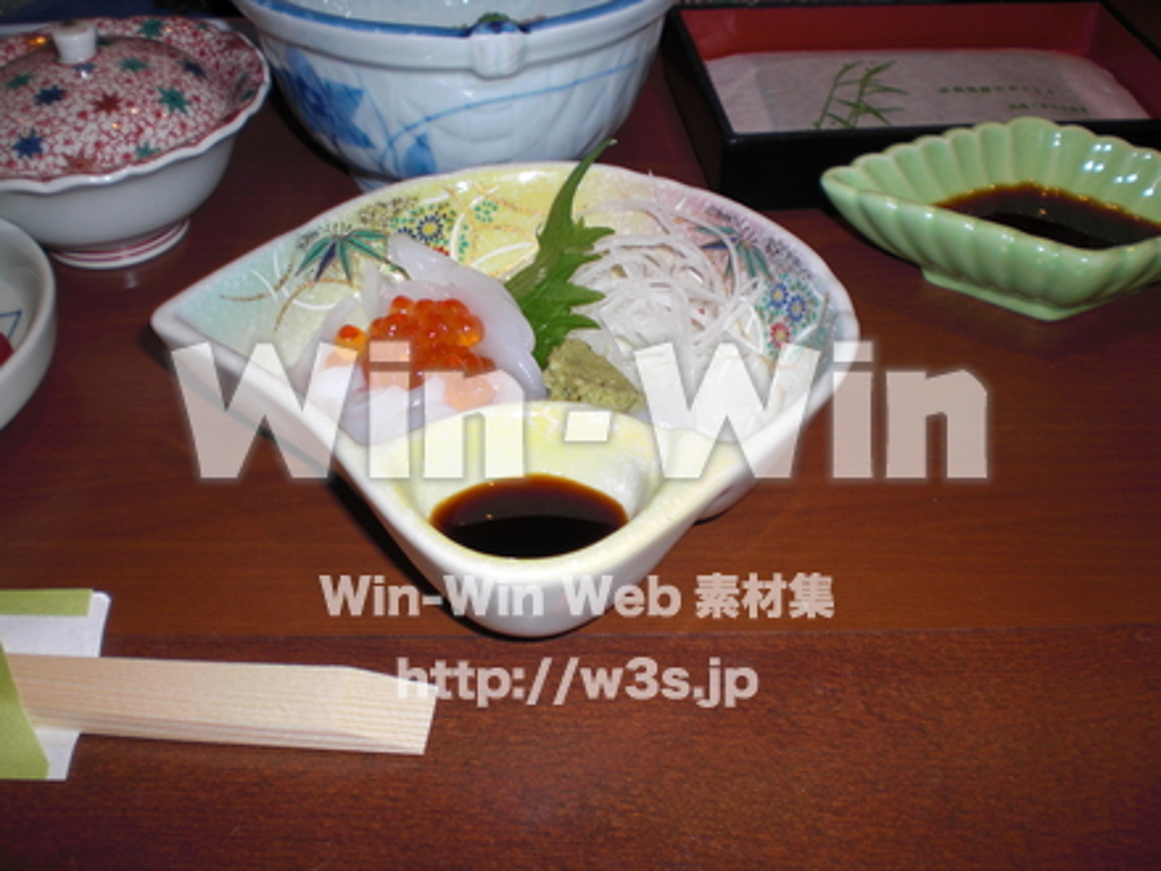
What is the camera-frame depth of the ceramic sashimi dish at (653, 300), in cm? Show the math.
Edges: (251, 251), (616, 602)
Actual span across the line of sight ~ 14.0 cm
Span in the image = sqrt((616 - 251)**2 + (602 - 251)**2) = 506 px
Focal length ~ 1270 px
Depth = focal length * actual span / span in the image = 1270 * 14.0 / 506 = 35.1 cm
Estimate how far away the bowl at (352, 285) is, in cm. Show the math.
Edges: (280, 235), (644, 577)
Actual span across the line of sight ~ 13.8 cm
Span in the image = sqrt((644 - 280)**2 + (577 - 235)**2) = 499 px
Depth = focal length * actual span / span in the image = 1270 * 13.8 / 499 = 35.1 cm
